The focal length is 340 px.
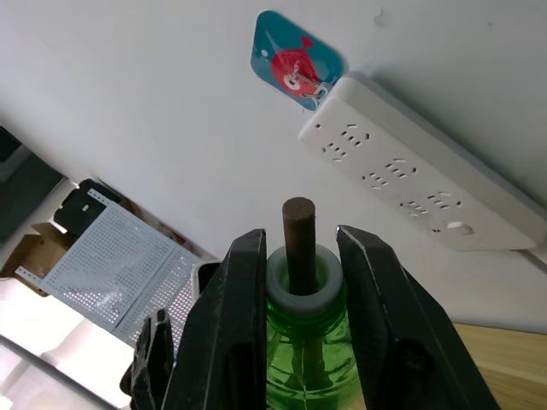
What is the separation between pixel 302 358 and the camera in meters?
0.088

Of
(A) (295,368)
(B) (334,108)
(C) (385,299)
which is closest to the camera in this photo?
(C) (385,299)

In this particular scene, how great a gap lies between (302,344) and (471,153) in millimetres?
194

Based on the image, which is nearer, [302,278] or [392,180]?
[302,278]

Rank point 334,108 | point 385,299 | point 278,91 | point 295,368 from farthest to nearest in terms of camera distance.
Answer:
point 278,91
point 334,108
point 295,368
point 385,299

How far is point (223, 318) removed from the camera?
64 millimetres

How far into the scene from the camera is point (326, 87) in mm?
234

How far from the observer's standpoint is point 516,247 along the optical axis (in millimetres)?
235

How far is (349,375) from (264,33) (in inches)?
8.21

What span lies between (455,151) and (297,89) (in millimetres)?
117

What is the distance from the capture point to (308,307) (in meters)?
0.082

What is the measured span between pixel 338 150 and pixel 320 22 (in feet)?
0.273

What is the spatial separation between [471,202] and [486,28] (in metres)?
0.108

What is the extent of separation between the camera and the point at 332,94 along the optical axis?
0.204m

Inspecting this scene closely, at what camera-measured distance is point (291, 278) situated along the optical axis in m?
0.084

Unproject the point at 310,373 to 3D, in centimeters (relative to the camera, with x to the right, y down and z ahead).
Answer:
(1.0, 4.6, 8.9)

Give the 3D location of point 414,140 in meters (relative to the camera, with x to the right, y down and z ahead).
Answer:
(0.087, -0.038, 0.203)

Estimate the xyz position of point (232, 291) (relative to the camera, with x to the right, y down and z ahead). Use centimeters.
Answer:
(-0.9, 1.9, 6.9)

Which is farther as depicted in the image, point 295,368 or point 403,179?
point 403,179

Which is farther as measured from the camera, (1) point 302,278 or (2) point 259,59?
(2) point 259,59

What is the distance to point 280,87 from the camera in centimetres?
25.7

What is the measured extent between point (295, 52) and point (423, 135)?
3.89 inches

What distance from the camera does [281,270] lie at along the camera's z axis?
85 mm
